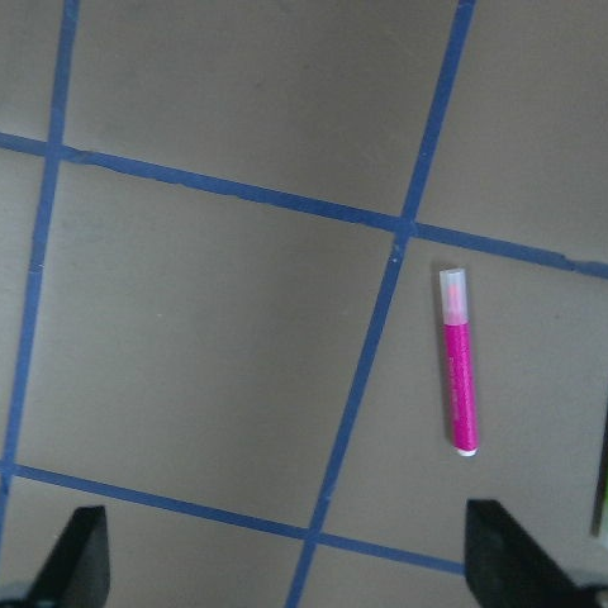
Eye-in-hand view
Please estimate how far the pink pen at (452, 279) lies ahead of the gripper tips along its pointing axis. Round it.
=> 23 cm
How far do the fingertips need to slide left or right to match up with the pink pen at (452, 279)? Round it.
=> right: 13 cm
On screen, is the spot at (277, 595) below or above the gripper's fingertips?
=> below
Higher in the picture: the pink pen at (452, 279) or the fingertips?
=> the pink pen at (452, 279)
